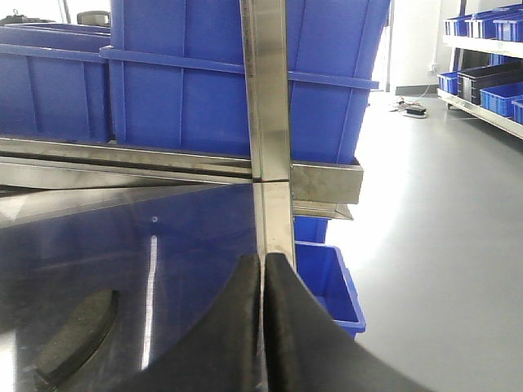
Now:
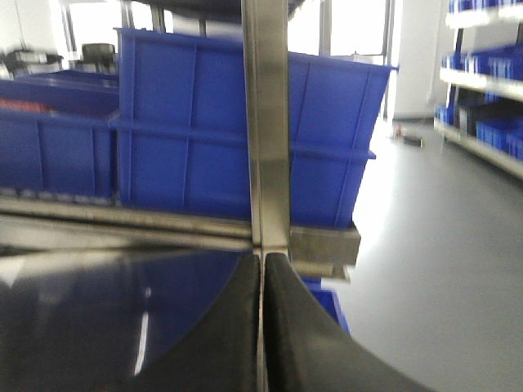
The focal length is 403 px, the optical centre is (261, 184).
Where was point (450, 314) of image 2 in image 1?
[454, 273]
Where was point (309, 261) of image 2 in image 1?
[311, 197]
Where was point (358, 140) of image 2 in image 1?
[360, 69]
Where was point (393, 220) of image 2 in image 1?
[396, 187]
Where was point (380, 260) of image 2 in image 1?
[383, 225]
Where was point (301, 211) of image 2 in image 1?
[301, 149]
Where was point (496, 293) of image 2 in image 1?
[501, 253]
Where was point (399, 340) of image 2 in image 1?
[403, 298]
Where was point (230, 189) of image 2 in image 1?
[228, 125]
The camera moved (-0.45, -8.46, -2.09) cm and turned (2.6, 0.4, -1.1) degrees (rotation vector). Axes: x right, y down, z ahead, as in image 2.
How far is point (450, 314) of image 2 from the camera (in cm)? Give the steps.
Same point in image 1: (454, 273)
Lens distortion: small
With the camera's turn undone = (454, 273) rotated by (-2.6, -0.4, 1.1) degrees = (451, 296)
Disparity in y = 296 - 314 = -18 px
Pixels from centre = 296 - 184 = 112 px
Depth = (focal length * move down - pixels from centre * move ahead) / disparity = (403 * (-8.46) - 112 * (-2.09)) / (-18) = (-3409.38 - (-234.08)) / (-18) = -3175.3 / (-18) = 176.4 cm
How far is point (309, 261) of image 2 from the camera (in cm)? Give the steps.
Same point in image 1: (311, 197)
Lens distortion: small
With the camera's turn undone = (311, 197) rotated by (-2.6, -0.4, 1.1) degrees = (308, 216)
Disparity in y = 216 - 261 = -45 px
Pixels from centre = 216 - 184 = 32 px
Depth = (focal length * move down - pixels from centre * move ahead) / disparity = (403 * (-8.46) - 32 * (-2.09)) / (-45) = (-3409.38 - (-66.88)) / (-45) = -3342.5 / (-45) = 74.3 cm
